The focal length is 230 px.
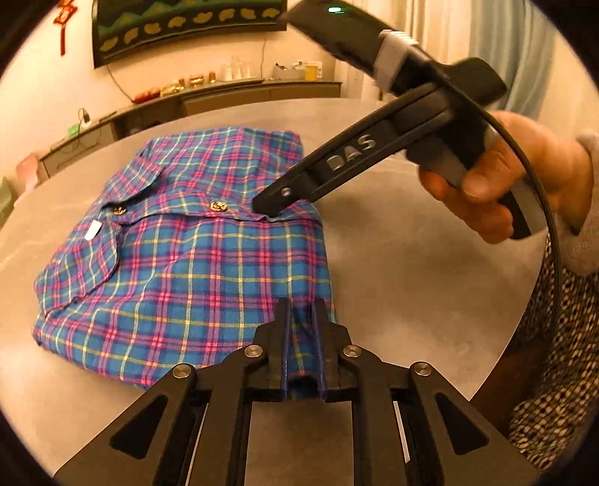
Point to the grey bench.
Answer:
(404, 269)

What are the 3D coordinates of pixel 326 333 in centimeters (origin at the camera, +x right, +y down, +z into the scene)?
(1.3, 3.5, 9.3)

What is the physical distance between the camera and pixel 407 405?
6.1cm

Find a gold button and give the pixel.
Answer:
(218, 205)

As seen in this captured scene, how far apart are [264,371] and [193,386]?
2.5cm

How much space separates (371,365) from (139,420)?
0.257ft

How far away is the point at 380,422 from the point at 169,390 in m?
0.063

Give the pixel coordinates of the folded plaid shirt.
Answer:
(179, 257)

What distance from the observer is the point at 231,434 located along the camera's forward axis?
4.3 centimetres

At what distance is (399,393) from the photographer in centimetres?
6.4

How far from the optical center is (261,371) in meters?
0.072

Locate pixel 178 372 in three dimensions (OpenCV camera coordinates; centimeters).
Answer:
(-4.0, 4.2, 6.5)

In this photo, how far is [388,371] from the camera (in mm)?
70

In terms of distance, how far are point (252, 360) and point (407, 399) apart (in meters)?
0.057

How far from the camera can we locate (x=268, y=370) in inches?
2.86

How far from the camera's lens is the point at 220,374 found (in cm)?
6.5

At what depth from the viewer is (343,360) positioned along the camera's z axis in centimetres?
7.5
